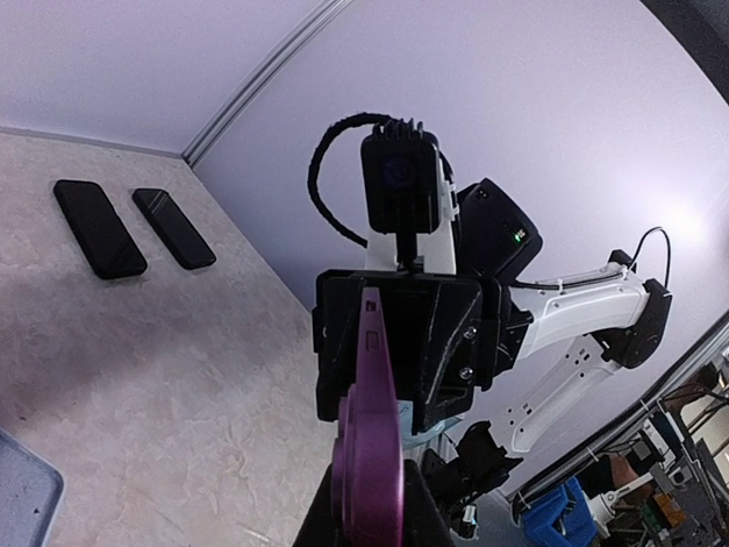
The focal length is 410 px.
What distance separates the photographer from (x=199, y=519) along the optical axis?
0.898ft

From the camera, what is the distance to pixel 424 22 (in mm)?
691

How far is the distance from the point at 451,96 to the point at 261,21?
376mm

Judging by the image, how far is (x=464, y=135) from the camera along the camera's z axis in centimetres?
70.5

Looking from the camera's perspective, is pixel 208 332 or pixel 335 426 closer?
pixel 208 332

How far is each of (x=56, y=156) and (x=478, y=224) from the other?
0.525 meters

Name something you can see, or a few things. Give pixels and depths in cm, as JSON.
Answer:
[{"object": "thin purple plastic phone case", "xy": [367, 459], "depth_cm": 5.8}, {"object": "slim black phone", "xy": [98, 226], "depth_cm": 40.5}]

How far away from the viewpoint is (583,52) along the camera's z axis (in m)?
0.628

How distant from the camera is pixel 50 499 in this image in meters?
0.187

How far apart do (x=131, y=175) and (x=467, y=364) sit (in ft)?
1.910

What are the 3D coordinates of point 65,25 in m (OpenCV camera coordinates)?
(-0.369, -0.306, 0.346)

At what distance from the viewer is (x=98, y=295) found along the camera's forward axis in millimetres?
356

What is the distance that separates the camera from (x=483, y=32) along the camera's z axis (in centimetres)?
66.9

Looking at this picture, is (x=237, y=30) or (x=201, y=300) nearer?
(x=201, y=300)

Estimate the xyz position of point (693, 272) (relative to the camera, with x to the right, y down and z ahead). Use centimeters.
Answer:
(64.7, -0.1, 62.8)

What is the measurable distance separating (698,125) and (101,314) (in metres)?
1.006

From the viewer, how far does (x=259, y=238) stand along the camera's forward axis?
0.821 metres

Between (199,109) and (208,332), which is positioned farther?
(199,109)
